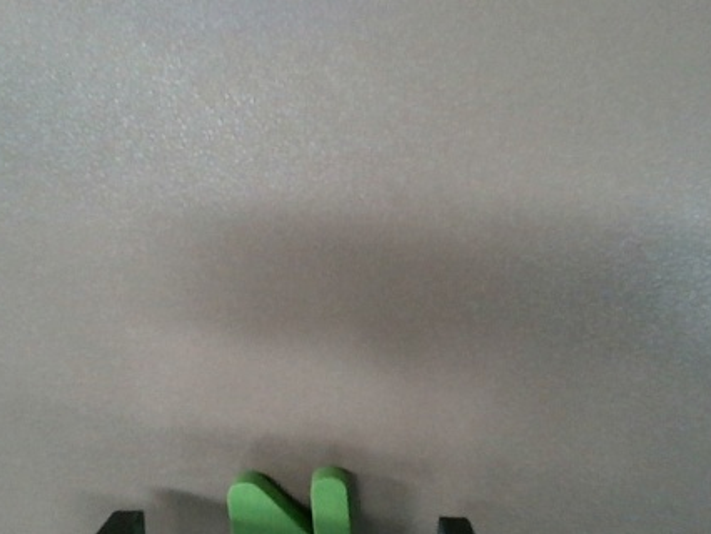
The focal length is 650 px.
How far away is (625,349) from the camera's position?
0.513ft

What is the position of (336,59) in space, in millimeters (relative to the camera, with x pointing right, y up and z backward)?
(-4, 46, -149)

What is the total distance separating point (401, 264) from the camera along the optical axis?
0.154 meters

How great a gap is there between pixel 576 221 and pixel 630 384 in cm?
4.2

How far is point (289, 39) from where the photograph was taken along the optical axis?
0.148 meters

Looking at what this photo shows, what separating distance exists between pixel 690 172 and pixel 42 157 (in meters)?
0.150

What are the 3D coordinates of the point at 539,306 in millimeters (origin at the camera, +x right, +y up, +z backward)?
(44, -9, -155)

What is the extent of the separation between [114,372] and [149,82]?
70mm

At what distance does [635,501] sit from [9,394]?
0.523 ft

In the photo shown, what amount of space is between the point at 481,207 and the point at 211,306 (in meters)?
0.068

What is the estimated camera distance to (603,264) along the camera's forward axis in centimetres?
15.4

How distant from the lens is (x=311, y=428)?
0.518 feet

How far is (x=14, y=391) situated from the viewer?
0.156 m

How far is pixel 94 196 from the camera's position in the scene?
15.1cm

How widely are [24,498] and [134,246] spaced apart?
73 millimetres

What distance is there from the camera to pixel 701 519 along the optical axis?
0.161 metres

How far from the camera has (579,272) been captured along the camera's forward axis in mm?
154

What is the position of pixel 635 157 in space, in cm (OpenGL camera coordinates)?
(6.4, 2.5, -15.2)
